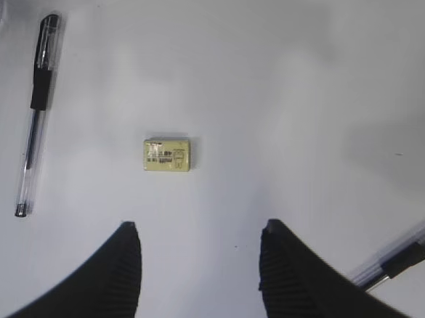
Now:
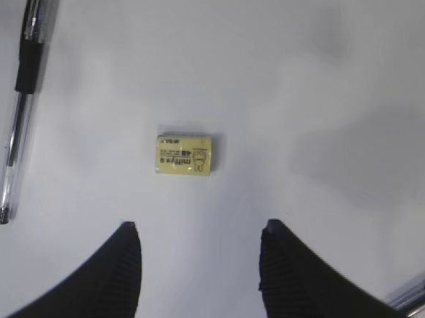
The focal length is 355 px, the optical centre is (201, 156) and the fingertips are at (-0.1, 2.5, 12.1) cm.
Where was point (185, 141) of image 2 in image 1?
[167, 144]
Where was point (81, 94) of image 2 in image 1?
[82, 109]
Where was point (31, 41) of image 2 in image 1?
[42, 69]
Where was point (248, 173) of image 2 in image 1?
[221, 169]
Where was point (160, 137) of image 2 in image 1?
[147, 141]
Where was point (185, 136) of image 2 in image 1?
[166, 140]
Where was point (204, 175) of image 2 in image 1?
[184, 171]
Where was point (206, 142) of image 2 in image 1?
[184, 144]
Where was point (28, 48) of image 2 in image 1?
[40, 74]
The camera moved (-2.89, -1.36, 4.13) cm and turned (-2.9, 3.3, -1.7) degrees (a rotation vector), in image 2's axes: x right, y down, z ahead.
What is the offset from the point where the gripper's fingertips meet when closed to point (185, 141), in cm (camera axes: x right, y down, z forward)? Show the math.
Same point in image 1: (167, 144)
Lens distortion: small
With the camera's turn undone = (167, 144) rotated by (2.9, -3.3, 1.7) degrees = (147, 124)
Disparity in x = 147 - 185 = -38 px
Pixels from centre = 147 - 201 = -54 px
Depth = (focal length * move right - pixels from centre * move ahead) / disparity = (355 * (-2.89) - (-54) * 4.13) / (-38) = (-1025.95 - (-223.02)) / (-38) = -802.93 / (-38) = 21.1 cm
Right of the camera = (x - centre x) * depth / focal length = (185 - 201) * 21.1 / 355 = -1.0 cm
Down from the camera = (y - centre y) * depth / focal length = (141 - 156) * 21.1 / 355 = -0.9 cm
From the fingertips = (right, down, depth) - fingertips = (-1.0, -0.9, 21.1) - (-0.1, 2.5, 12.1) = (-0.9, -3.4, 9.0) cm
Between the fingers? no
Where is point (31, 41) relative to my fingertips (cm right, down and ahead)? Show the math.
Same point in image 1: (42, 69)
Lens distortion: small
With the camera's turn undone = (42, 69) rotated by (2.9, -3.3, 1.7) degrees = (17, 42)
Disparity in x = 17 - 31 = -14 px
Pixels from centre = 17 - 201 = -184 px
Depth = (focal length * move right - pixels from centre * move ahead) / disparity = (355 * (-2.89) - (-184) * 4.13) / (-14) = (-1025.95 - (-759.92)) / (-14) = -266.03 / (-14) = 19.0 cm
Right of the camera = (x - centre x) * depth / focal length = (31 - 201) * 19.0 / 355 = -9.1 cm
Down from the camera = (y - centre y) * depth / focal length = (41 - 156) * 19.0 / 355 = -6.2 cm
From the fingertips = (right, down, depth) - fingertips = (-9.1, -6.2, 19.0) - (-0.1, 2.5, 12.1) = (-9.0, -8.7, 6.9) cm
Between the fingers? no
